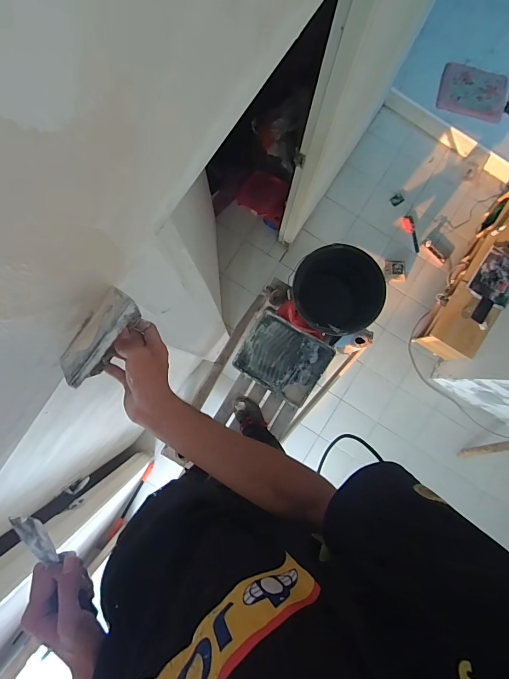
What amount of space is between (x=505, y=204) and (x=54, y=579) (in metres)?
2.907

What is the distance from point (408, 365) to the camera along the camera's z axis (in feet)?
8.543

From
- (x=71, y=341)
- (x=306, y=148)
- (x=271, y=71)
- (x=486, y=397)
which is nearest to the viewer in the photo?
(x=71, y=341)

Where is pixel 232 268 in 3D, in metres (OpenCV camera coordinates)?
(-0.153, -0.487, 2.487)

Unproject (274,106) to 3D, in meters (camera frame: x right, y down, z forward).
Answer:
(0.117, -1.377, 2.167)

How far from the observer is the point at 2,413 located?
42.3 centimetres

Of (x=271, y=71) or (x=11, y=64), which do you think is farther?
(x=271, y=71)

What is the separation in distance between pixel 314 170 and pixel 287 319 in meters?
0.723

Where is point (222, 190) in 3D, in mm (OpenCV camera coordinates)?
(-213, -980, 2390)

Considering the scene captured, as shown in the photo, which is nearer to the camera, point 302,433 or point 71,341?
point 71,341

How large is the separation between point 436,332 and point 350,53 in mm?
1742

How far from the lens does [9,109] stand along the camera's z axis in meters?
0.240

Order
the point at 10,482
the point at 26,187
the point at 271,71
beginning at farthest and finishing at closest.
the point at 10,482, the point at 271,71, the point at 26,187

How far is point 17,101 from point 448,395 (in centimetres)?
274.4

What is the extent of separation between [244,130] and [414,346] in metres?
1.816

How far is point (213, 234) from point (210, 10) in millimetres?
2059

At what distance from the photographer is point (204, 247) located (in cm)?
220.3

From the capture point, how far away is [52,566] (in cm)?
39.4

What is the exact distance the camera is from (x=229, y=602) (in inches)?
11.98

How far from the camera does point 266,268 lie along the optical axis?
2.486m

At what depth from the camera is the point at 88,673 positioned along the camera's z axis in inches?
14.15

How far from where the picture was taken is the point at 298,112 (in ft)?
7.050

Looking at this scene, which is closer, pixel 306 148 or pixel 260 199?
pixel 306 148
